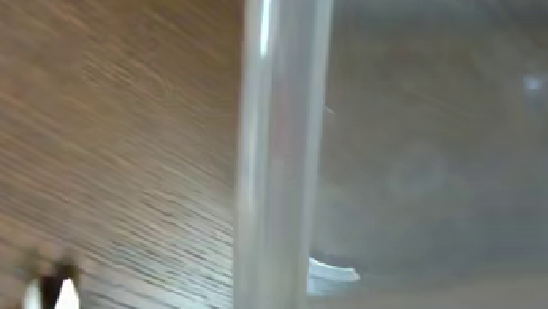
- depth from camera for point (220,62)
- About 5.7 inches
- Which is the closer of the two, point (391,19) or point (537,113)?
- Point (391,19)
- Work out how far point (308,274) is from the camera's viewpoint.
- About 7.3 inches
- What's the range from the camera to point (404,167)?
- About 6.8 inches
